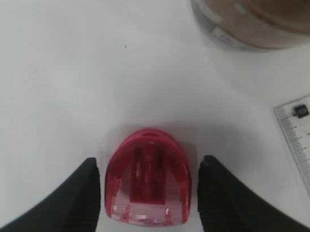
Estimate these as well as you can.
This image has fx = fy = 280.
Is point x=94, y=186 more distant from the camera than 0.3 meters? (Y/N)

N.

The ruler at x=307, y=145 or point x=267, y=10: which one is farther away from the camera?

The ruler at x=307, y=145.

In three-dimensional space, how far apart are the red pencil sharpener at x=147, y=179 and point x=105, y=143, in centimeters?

2.9 centimeters.

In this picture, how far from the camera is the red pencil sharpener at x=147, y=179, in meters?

0.117 meters.

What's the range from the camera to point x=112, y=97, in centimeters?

13.0 centimeters.

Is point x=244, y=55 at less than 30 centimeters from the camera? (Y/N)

Y.

